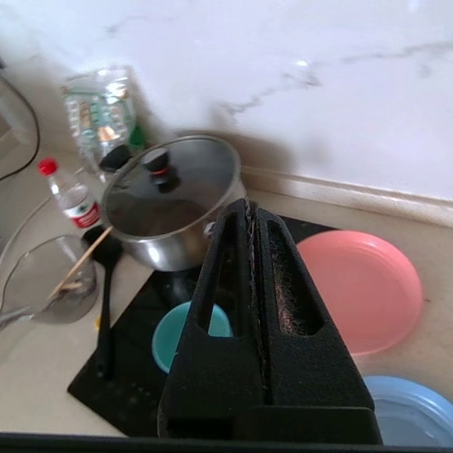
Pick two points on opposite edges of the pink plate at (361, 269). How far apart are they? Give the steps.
Physical size ≈ 17.8 cm
Endpoints: (342, 230), (397, 342)
Apparent size = √((397 − 342)² + (342 − 230)²) = 125 px
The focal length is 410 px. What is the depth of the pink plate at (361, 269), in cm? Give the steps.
Depth = focal length × physical size ÷ apparent size = 410 × 17.8 ÷ 125 = 58.4 cm
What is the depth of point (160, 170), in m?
0.65
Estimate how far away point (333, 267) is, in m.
0.60
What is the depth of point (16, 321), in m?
0.68
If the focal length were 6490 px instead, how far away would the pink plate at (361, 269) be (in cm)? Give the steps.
Depth = focal length × physical size ÷ apparent size = 6490 × 17.8 ÷ 125 = 924.2 cm
